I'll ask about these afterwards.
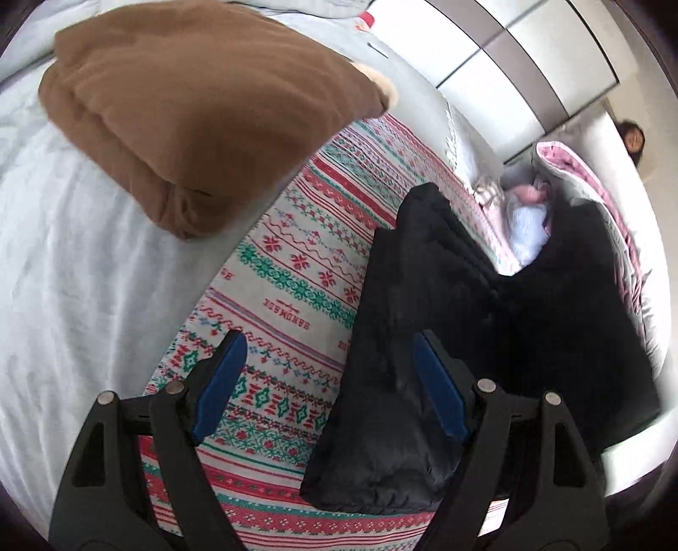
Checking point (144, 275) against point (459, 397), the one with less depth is point (459, 397).
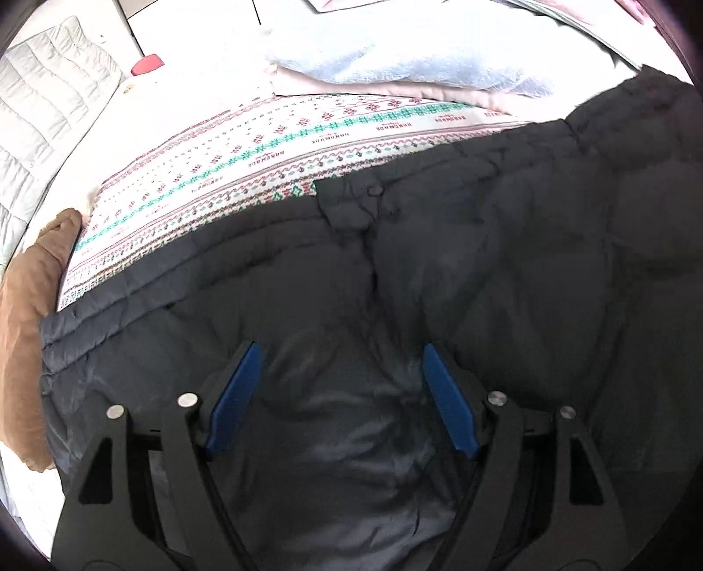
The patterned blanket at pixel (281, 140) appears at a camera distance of 0.28 m.
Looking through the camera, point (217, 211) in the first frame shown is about 0.17 m away.
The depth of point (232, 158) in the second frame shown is 0.28 m.
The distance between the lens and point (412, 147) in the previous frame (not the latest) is 0.48 m.
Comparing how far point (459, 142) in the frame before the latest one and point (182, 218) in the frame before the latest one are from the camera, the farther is point (459, 142) in the frame before the latest one.
